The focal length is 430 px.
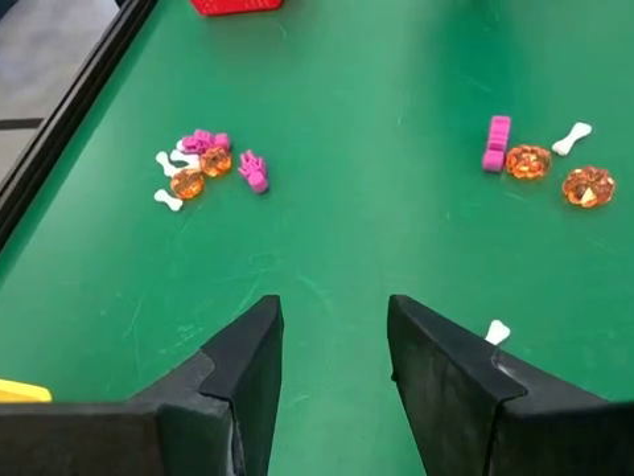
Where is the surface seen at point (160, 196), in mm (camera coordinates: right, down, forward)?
(-115, -30, 308)

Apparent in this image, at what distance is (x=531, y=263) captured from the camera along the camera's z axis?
0.226 meters

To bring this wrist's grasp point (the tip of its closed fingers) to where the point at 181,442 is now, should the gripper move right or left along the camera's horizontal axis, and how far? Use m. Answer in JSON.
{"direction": "left", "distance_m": 0.017}

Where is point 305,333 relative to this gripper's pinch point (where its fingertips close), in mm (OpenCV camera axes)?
(-11, 32, 123)

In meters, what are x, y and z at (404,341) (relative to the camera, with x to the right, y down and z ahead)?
(0.019, 0.022, 0.093)

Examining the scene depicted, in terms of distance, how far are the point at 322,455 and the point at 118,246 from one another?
0.200 metres

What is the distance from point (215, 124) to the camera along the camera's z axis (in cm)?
34.3

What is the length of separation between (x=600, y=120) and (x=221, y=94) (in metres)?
0.275

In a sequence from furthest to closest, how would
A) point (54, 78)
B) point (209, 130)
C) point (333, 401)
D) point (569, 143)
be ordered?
point (54, 78) → point (209, 130) → point (569, 143) → point (333, 401)

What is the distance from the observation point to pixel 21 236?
0.328 metres

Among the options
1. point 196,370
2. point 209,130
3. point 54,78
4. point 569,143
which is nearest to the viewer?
point 196,370

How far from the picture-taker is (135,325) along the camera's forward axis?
0.260 meters

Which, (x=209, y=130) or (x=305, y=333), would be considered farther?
(x=209, y=130)

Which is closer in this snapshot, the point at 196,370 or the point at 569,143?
the point at 196,370

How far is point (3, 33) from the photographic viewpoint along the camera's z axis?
2.310 meters

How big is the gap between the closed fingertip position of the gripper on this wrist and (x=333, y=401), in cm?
11.8

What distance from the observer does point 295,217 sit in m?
0.276

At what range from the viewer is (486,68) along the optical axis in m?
0.309

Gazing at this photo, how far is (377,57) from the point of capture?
0.342 meters

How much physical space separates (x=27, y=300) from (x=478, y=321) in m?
0.296

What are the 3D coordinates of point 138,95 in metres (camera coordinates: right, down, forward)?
(-0.168, -0.133, 0.393)

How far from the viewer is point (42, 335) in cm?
27.2

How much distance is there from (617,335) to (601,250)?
0.045m

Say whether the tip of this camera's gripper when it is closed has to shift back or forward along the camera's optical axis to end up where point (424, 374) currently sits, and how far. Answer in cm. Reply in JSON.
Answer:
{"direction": "back", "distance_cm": 2.7}

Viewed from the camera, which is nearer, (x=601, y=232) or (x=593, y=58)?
(x=601, y=232)

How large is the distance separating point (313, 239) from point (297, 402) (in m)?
0.096

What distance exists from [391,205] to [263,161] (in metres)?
0.094
